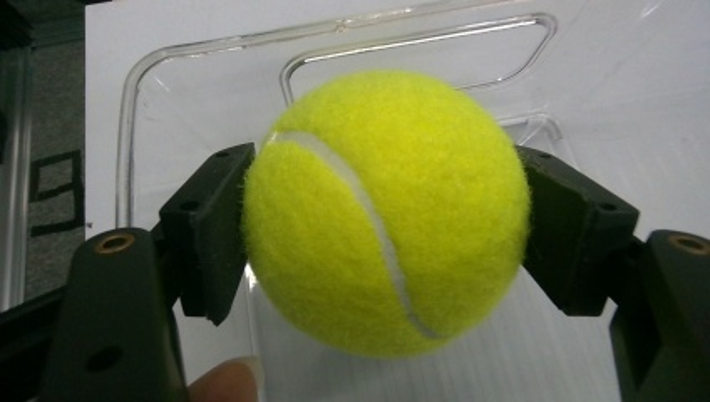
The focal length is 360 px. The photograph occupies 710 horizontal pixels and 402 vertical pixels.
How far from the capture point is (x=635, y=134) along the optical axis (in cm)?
16.1

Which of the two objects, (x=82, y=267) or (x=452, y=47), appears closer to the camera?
(x=82, y=267)

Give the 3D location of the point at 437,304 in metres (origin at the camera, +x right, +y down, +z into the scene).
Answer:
(0.018, 0.022, 0.075)

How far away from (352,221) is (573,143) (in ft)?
0.451

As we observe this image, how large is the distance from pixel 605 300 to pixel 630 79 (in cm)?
14.2

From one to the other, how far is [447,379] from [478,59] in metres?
0.145

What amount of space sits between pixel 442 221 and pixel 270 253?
0.038 m

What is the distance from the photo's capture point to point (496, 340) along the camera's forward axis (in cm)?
13.2

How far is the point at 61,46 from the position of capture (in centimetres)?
100.8

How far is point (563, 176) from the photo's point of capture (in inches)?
3.38

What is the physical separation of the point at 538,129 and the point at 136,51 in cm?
20.5

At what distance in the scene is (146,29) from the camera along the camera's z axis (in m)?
0.193

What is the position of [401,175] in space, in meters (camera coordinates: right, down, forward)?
(0.009, -0.005, 0.069)

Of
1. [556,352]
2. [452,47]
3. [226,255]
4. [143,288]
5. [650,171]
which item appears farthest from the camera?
[452,47]

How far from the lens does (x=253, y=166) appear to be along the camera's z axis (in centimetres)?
8.8

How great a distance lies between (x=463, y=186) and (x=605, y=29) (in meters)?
0.173

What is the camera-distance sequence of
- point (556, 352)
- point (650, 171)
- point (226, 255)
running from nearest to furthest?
point (226, 255) → point (556, 352) → point (650, 171)

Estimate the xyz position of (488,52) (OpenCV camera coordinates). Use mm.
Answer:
(67, -73, 179)

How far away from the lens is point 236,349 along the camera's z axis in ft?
0.443

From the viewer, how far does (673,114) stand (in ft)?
0.538

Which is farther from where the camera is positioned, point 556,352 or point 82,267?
point 556,352

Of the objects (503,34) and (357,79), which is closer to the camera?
(357,79)

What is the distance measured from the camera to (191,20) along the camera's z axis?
0.642 ft
